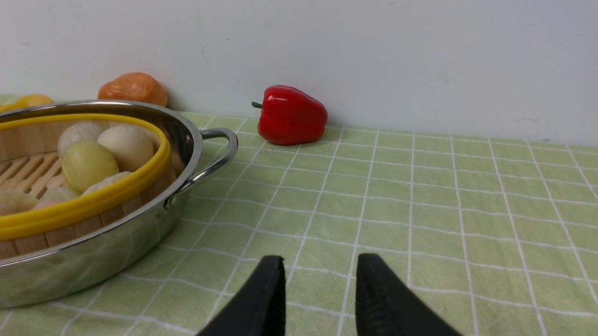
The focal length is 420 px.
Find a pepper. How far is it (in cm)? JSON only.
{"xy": [293, 117], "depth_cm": 53.1}
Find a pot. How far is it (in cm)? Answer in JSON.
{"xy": [50, 273], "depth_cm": 30.0}
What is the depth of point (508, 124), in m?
0.561
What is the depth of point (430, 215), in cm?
42.9
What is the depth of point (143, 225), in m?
0.334
